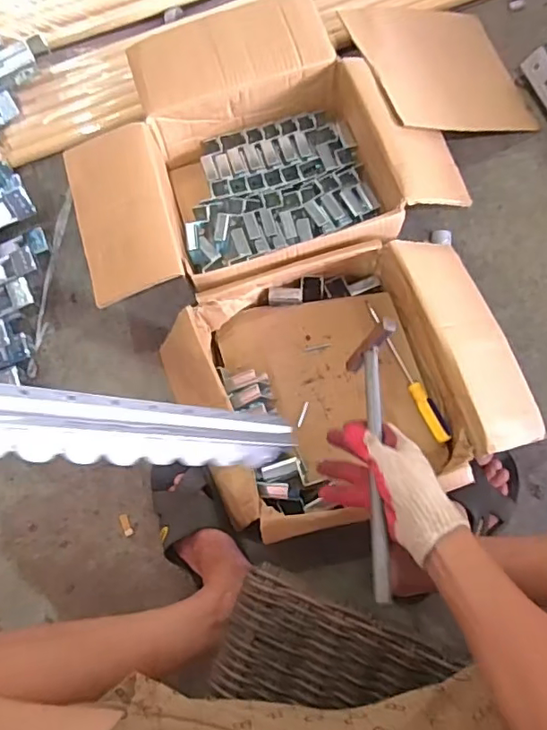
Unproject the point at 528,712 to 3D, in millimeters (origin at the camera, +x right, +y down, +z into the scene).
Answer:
(178, 244, 383)

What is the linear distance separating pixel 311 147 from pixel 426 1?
0.41m

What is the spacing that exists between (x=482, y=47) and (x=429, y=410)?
2.275 ft

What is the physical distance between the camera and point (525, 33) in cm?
102.1

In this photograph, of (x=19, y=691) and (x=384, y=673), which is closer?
(x=19, y=691)

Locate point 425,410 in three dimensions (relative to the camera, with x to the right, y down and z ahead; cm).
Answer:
(20.0, 6.1, 72.6)

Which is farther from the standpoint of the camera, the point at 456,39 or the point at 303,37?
the point at 456,39

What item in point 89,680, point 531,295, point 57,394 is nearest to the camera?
point 57,394

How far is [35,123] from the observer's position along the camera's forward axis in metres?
1.00

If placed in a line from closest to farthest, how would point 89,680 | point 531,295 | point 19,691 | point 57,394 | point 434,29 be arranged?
point 57,394 → point 19,691 → point 89,680 → point 531,295 → point 434,29

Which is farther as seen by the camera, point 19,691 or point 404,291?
point 404,291

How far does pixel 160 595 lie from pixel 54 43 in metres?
0.95

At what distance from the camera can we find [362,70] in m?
0.84

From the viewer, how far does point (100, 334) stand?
86.8 centimetres

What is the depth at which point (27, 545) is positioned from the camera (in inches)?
30.75

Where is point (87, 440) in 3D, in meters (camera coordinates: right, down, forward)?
(-0.150, 0.061, 0.433)

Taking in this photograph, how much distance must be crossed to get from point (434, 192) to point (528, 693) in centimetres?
63.5

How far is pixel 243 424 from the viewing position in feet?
1.75

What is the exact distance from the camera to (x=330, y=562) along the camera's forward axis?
0.74 meters

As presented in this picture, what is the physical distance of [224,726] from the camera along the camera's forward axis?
0.45 meters

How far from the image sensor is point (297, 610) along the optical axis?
0.55m

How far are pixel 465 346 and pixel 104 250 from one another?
1.646 feet

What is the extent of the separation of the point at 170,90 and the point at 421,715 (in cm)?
85.5
